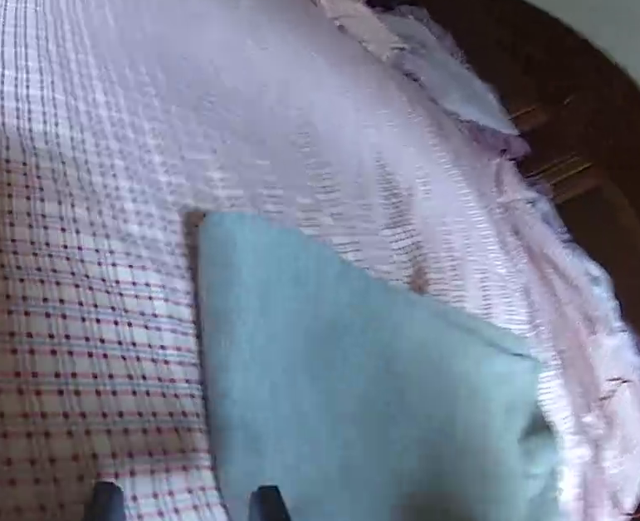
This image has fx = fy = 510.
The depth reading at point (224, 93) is 35.6 cm.
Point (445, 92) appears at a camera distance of 129.5 cm.
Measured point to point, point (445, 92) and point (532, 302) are 73.8 cm apart.
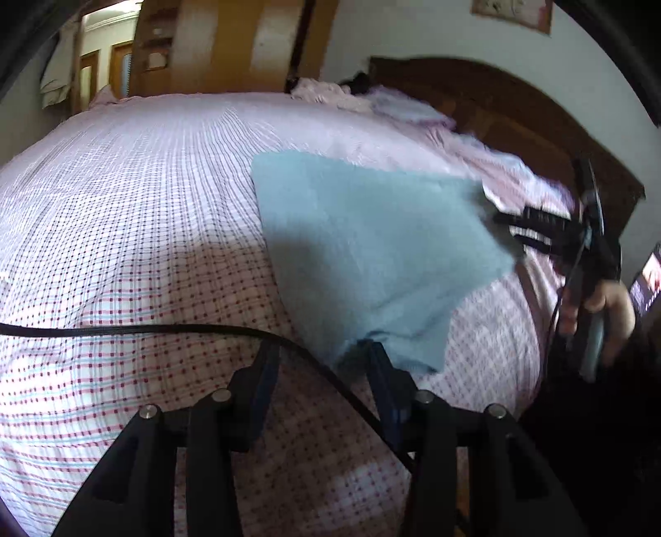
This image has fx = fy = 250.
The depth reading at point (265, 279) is 14.7 cm.
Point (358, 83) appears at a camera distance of 139.9 cm.
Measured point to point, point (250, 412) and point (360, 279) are 10.5 cm apart.
